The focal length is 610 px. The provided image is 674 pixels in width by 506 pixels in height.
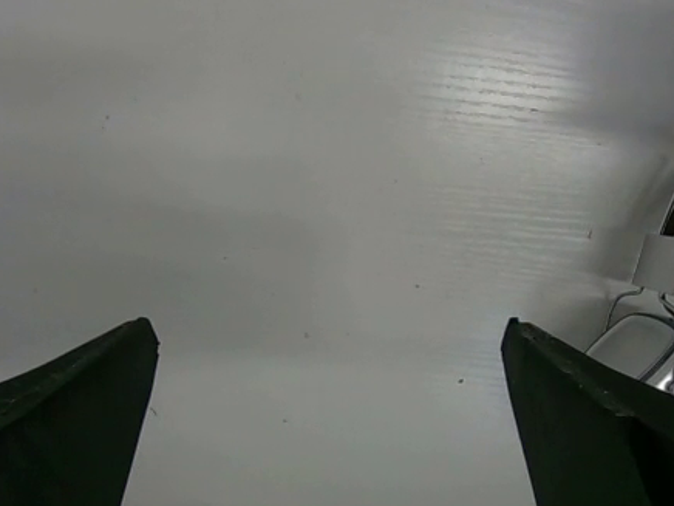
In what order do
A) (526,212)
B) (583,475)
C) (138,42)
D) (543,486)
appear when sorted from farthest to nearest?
(526,212) > (138,42) > (543,486) > (583,475)

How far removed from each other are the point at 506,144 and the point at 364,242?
0.265 feet

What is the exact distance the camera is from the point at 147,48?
26.6cm

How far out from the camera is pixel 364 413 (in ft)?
1.03

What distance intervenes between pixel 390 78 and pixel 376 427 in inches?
6.90

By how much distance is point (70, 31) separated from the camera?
264 mm

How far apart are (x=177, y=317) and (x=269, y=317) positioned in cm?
4.5

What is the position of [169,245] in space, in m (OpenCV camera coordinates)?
(-0.079, -0.004, 0.288)

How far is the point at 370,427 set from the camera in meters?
0.32

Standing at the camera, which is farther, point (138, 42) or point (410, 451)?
point (410, 451)

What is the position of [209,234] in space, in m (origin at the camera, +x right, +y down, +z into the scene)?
(-0.060, -0.009, 0.287)

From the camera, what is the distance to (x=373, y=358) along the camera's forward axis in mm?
306

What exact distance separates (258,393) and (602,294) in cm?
18.1

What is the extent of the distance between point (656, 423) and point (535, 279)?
8.93 inches

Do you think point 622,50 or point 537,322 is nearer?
point 622,50

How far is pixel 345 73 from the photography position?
0.27 metres

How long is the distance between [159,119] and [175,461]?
17.4cm

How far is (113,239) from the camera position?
0.29m

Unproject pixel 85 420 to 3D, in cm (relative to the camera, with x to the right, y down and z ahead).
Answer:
(-4.6, 3.1, 11.2)

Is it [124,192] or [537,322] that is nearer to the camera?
[124,192]

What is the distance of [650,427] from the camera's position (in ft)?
0.25

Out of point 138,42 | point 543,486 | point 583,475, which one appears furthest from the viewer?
point 138,42

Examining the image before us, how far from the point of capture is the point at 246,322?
0.979ft
